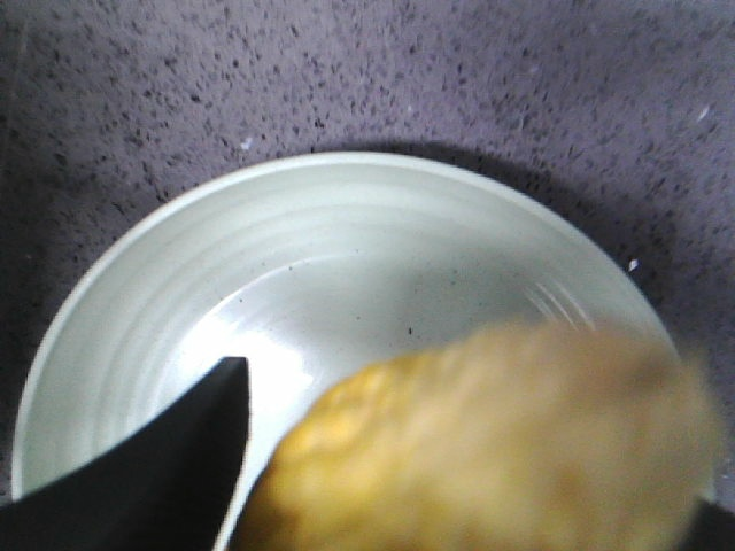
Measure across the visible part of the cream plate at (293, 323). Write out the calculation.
Real size ≈ 16.7 cm
Endpoints: (14, 446), (549, 212)
Apparent size = sqrt((549 - 14)^2 + (446 - 212)^2) = 584 px
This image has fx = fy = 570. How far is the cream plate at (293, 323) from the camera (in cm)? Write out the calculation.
Distance from the camera = focal length * real size / apparent size = 570 * 16.7 / 584 = 16.3 cm
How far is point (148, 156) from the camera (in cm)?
18.7
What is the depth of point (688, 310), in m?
0.181
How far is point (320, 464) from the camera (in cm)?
9.1
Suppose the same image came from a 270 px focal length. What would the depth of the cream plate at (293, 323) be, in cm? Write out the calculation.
Distance from the camera = focal length * real size / apparent size = 270 * 16.7 / 584 = 7.7 cm
